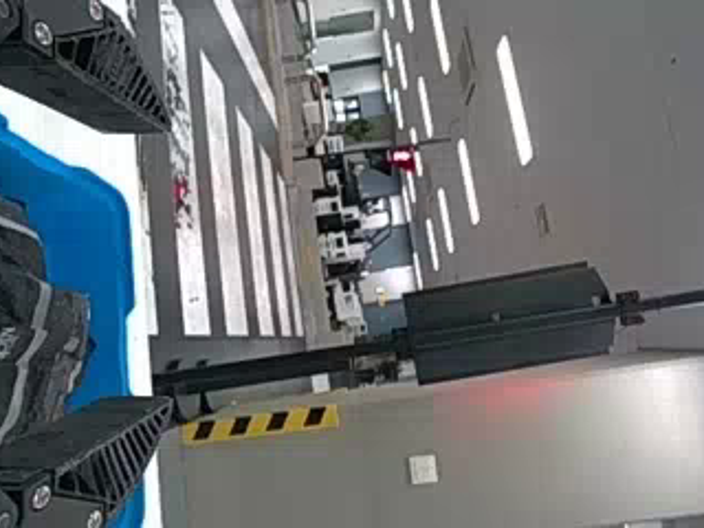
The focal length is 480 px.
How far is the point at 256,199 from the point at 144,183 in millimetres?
2520

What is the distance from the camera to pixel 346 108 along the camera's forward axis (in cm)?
759.6

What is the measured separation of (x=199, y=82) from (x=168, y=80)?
692 mm

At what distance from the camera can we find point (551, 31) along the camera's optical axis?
3790mm

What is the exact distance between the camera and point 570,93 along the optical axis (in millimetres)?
3611

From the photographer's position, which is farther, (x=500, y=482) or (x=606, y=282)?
(x=606, y=282)

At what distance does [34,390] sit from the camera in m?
0.333

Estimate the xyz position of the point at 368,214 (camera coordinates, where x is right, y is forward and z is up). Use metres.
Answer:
(0.262, 7.846, 0.813)

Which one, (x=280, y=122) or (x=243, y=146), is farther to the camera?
(x=280, y=122)

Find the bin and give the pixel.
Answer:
(95, 240)

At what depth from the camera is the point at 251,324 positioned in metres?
4.051

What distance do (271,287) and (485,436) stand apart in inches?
125.41

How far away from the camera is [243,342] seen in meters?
3.730

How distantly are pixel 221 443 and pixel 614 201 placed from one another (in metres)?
2.884

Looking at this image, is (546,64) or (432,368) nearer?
(432,368)

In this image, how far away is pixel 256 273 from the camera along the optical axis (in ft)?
14.641

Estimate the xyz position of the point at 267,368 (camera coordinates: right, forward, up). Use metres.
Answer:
(-0.300, 1.680, -0.368)

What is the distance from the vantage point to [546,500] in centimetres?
223.6
